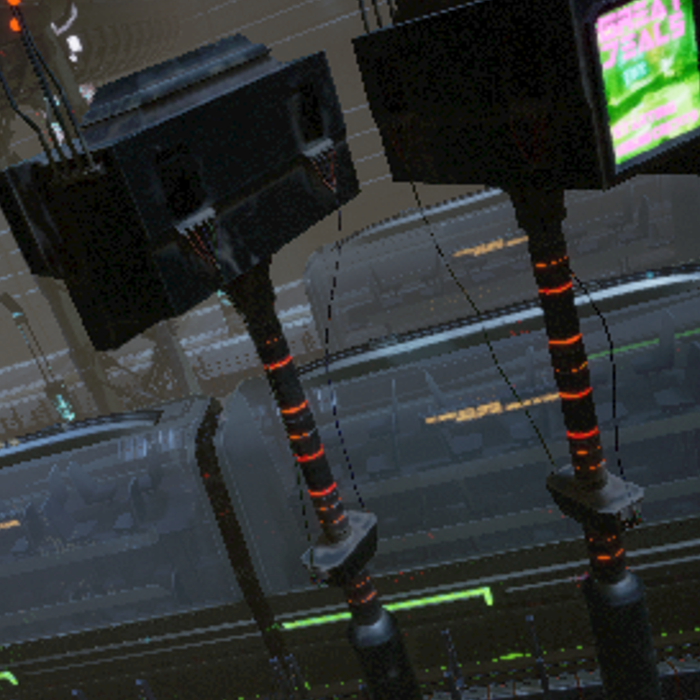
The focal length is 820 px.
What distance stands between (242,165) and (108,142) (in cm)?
109

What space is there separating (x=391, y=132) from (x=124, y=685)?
10.6 meters

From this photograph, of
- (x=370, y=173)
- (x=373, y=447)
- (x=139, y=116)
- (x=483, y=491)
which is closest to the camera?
(x=139, y=116)

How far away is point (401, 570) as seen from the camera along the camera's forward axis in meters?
12.1

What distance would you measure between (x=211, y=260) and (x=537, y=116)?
2.35 metres

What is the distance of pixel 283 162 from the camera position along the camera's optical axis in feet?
22.1

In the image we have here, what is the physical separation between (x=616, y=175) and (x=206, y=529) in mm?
11471

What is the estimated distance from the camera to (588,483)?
7628 millimetres

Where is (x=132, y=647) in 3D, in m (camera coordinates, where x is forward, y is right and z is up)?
(12.88, -3.67, -4.98)

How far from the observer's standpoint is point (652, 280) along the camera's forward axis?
11.6 metres

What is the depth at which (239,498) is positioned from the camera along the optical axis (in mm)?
12011

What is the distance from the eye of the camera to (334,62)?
3276 centimetres

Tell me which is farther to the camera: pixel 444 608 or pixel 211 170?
pixel 444 608

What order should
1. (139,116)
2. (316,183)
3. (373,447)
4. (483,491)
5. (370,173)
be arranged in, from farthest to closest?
(370,173)
(483,491)
(373,447)
(316,183)
(139,116)

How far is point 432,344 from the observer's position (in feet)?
39.1

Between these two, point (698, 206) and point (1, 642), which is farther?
point (698, 206)

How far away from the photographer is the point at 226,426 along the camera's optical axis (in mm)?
12326

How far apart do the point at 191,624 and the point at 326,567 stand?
19.8 feet

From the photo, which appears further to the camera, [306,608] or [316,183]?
[306,608]

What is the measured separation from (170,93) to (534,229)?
296cm

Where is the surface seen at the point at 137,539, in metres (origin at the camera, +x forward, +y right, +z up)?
(12.36, -3.39, -3.02)

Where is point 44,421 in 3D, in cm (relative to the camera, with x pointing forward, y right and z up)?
(2685, -1053, -251)

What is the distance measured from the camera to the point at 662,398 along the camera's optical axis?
11.8m
